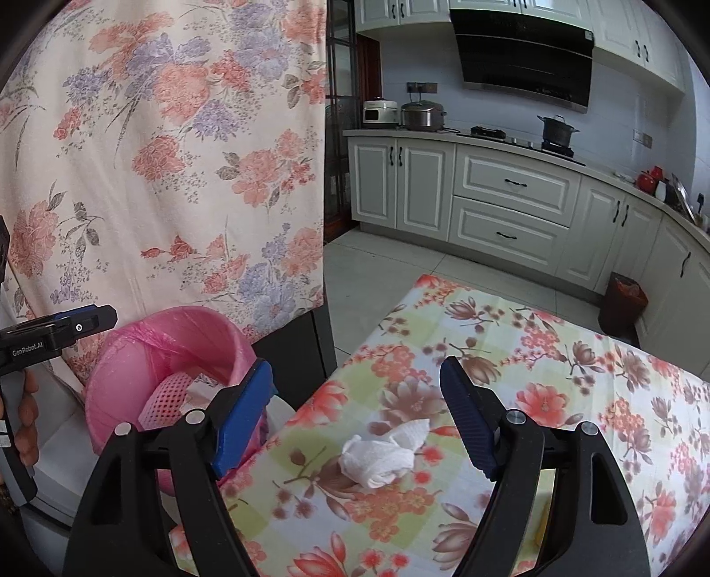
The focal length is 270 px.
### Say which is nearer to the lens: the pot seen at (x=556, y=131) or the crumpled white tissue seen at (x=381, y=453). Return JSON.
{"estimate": "crumpled white tissue"}

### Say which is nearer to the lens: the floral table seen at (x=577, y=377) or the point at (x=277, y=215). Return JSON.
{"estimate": "floral table seen at (x=577, y=377)"}

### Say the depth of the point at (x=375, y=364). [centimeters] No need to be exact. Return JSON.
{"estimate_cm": 34}

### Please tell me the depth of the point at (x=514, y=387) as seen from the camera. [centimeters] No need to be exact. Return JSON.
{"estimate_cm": 29}

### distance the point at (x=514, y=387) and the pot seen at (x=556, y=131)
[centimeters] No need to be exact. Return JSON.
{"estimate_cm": 165}

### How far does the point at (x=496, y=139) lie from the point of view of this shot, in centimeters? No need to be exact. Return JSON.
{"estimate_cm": 126}

